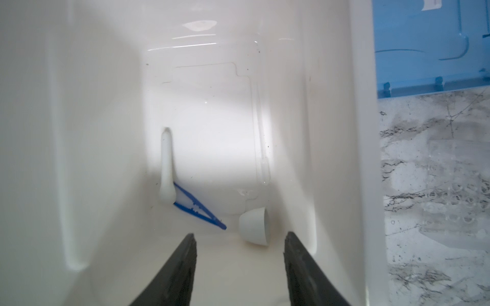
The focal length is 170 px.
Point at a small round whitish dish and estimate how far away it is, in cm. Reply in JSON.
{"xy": [254, 231], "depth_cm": 22.6}
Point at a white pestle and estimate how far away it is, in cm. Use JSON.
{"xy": [167, 188], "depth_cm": 26.3}
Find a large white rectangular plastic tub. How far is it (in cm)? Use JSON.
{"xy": [254, 74], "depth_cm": 25.9}
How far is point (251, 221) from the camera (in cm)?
23.3
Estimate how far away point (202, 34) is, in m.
0.259
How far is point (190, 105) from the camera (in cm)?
26.1
